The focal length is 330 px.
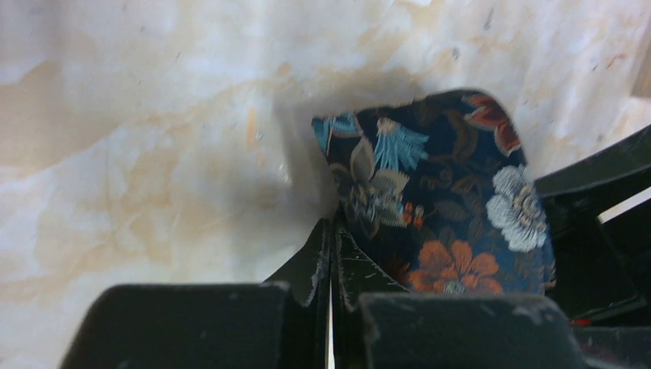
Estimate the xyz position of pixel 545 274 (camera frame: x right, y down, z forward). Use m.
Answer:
(0.075, 0.031, 0.115)

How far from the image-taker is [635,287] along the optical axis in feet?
0.460

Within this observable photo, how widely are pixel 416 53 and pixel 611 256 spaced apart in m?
0.130

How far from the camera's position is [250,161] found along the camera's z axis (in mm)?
128

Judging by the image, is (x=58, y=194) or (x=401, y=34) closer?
(x=58, y=194)

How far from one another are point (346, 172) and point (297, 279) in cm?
5.3

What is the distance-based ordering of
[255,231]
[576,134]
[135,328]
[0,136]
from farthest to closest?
[576,134]
[255,231]
[0,136]
[135,328]

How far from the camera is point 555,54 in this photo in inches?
7.56

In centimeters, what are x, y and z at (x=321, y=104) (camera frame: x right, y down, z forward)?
(-0.4, -3.3, 13.5)

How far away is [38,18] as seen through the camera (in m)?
0.090

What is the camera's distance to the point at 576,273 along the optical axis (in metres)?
0.160

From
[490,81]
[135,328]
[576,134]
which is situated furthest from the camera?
[576,134]

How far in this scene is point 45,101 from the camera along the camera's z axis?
0.313ft

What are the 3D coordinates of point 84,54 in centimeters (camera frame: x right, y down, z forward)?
(-7.2, -3.8, 9.6)

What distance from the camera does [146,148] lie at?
0.363ft

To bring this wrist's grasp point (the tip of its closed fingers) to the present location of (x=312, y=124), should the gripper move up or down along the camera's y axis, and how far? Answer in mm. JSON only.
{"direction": "up", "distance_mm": 43}

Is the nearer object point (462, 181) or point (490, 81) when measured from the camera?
point (462, 181)

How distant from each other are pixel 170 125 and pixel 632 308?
0.647 feet

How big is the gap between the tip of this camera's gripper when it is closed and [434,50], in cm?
9.4

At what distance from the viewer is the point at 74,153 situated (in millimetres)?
102

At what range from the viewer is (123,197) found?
112 mm

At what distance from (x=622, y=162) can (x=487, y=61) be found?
0.250ft

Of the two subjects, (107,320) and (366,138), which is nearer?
(107,320)

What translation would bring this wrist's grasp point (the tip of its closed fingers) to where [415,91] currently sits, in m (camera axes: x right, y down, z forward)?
(0.040, -0.063, 0.005)

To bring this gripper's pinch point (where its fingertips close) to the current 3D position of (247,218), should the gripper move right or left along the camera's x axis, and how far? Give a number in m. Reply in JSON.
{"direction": "left", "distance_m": 0.034}

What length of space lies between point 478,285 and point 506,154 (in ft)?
0.152

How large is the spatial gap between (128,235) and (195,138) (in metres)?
0.042
